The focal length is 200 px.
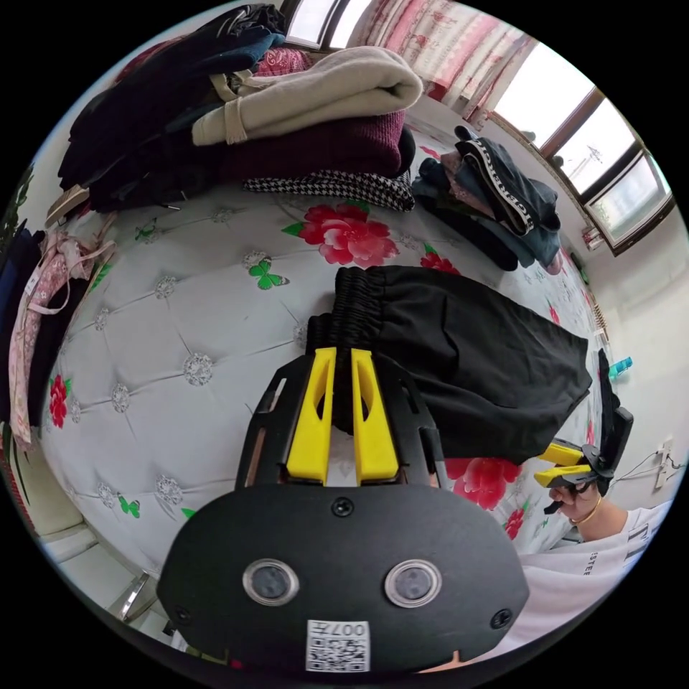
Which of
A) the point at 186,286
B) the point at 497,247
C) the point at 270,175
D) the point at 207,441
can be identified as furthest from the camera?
the point at 497,247

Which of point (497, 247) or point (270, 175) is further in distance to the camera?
point (497, 247)

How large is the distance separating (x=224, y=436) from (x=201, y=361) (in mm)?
88

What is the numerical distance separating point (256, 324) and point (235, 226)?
182mm

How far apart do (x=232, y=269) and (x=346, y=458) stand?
279mm

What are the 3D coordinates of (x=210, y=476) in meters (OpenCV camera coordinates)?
(-0.150, 0.139, 0.163)

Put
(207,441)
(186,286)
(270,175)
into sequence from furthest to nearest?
1. (270,175)
2. (186,286)
3. (207,441)

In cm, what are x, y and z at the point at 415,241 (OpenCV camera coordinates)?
(13.1, -20.5, 34.2)

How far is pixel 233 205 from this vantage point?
0.884 ft

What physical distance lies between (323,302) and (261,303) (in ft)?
0.257

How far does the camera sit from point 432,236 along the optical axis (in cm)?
36.3

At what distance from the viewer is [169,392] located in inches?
6.89

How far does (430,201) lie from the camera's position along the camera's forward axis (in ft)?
1.191

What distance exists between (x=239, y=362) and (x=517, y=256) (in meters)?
0.602

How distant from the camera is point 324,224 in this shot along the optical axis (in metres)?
0.299

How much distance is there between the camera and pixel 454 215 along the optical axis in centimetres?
36.3

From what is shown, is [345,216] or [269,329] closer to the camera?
[269,329]

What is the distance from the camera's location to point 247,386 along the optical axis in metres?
0.203

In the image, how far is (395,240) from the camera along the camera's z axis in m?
0.326

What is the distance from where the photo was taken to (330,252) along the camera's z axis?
282 millimetres

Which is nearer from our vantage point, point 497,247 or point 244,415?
point 244,415

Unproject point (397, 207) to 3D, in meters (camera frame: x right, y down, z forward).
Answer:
(0.095, -0.267, 0.318)

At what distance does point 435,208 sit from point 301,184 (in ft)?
0.975
